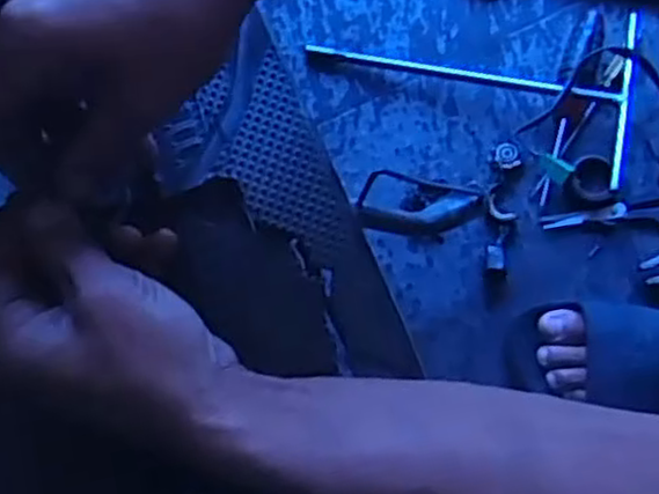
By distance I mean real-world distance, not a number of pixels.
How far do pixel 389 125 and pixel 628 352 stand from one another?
0.29 meters

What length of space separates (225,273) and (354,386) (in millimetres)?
97

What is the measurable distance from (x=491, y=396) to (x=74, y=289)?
0.19 m

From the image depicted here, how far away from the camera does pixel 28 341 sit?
13.46 inches

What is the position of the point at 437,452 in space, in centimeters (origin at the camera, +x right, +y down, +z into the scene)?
(4.5, 8.6, 34.9)

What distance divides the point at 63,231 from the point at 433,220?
14.33 inches

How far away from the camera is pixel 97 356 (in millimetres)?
331

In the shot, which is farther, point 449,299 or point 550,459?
point 449,299

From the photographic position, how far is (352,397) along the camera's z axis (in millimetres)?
364

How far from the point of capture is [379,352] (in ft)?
1.36

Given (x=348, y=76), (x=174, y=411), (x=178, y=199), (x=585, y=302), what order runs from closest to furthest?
1. (x=174, y=411)
2. (x=178, y=199)
3. (x=585, y=302)
4. (x=348, y=76)

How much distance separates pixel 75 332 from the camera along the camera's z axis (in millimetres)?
334

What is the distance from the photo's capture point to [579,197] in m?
0.73

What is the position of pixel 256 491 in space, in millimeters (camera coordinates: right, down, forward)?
(-29, 97, 337)

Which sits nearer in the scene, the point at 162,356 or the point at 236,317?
the point at 162,356

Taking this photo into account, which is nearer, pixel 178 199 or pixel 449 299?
pixel 178 199

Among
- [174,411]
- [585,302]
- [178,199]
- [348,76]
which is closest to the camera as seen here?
[174,411]

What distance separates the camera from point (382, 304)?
0.42 metres

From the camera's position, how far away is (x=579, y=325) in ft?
2.21

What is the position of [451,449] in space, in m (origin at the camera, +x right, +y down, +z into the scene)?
(0.051, 0.084, 0.350)

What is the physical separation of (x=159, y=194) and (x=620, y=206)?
0.46 meters

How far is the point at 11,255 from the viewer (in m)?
0.36

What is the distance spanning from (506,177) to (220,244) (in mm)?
389
